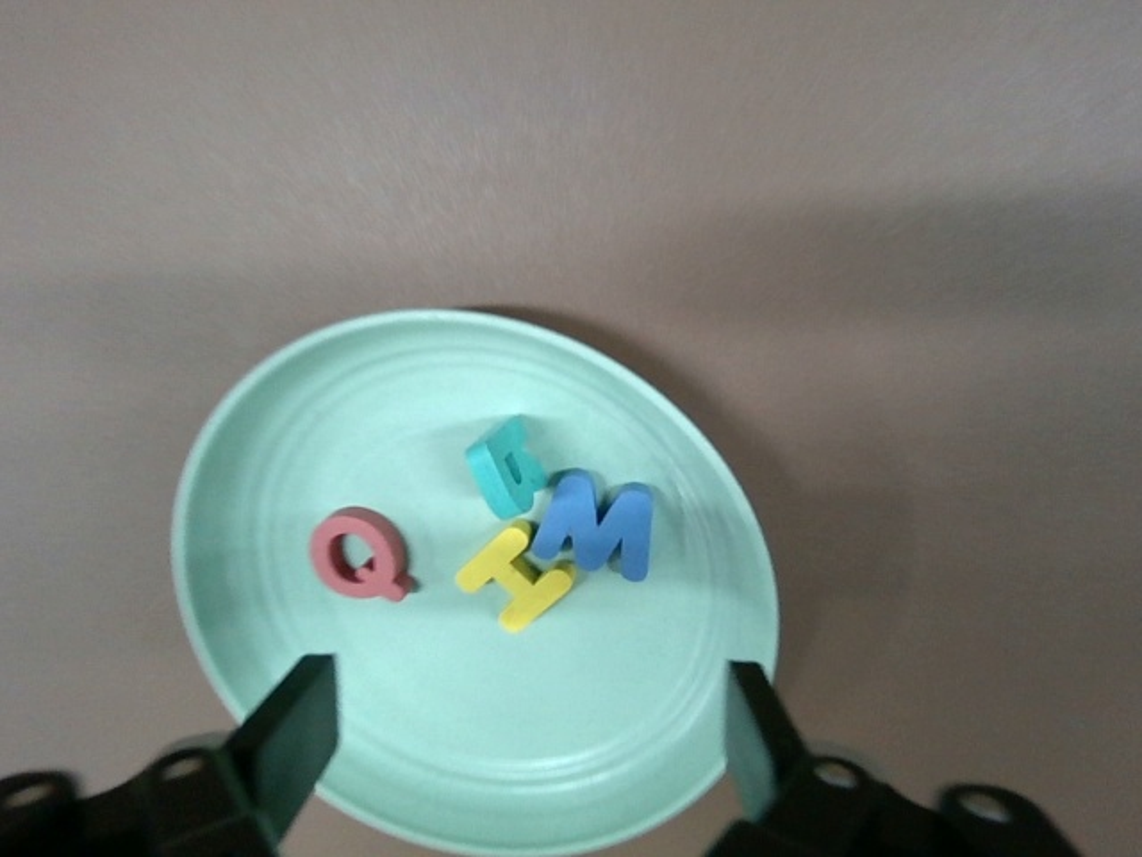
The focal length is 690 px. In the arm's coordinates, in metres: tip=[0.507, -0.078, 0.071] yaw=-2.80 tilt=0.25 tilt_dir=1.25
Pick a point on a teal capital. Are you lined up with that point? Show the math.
Teal capital: at (504, 465)
Where the gripper would land: (575, 569)
Offset right in the image ≈ -0.017 m
Offset up in the image ≈ 0.043 m
Image right, in the arm's axes = (cos(yaw), sin(yaw)) = (cos(-2.80), sin(-2.80)) = (-0.942, -0.335)
Image up, in the arm's axes = (-sin(yaw), cos(yaw)) = (0.335, -0.942)
Move = offset right * image right + offset up * image up = -0.017 * (-0.942, -0.335) + 0.043 * (0.335, -0.942) = (0.030, -0.035) m
Target = tip + move = (0.507, -0.078) + (0.030, -0.035) = (0.537, -0.113) m
Distance to move = sqrt(0.030^2 + (-0.035)^2) = 0.046 m
Lined up (within 0.02 m)? 0.046 >= 0.02, so no
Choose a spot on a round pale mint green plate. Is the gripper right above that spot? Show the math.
Round pale mint green plate: at (268, 482)
Where the gripper would land: (575, 569)
Offset right in the image ≈ -0.109 m
Offset up in the image ≈ 0.025 m
Image right, in the arm's axes = (cos(yaw), sin(yaw)) = (cos(-2.80), sin(-2.80)) = (-0.942, -0.335)
Image up, in the arm's axes = (-sin(yaw), cos(yaw)) = (0.335, -0.942)
Move = offset right * image right + offset up * image up = -0.109 * (-0.942, -0.335) + 0.025 * (0.335, -0.942) = (0.111, 0.013) m
Target = tip + move = (0.507, -0.078) + (0.111, 0.013) = (0.618, -0.065) m
Distance to move = sqrt(0.111^2 + 0.013^2) = 0.112 m
Lined up (within 0.02 m)? 0.112 >= 0.02, so no
